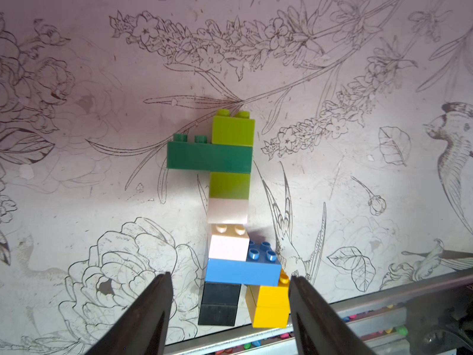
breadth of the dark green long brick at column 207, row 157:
0.019 m
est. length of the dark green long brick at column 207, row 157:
0.063 m
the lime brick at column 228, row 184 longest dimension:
0.031 m
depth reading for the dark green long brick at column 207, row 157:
0.150 m
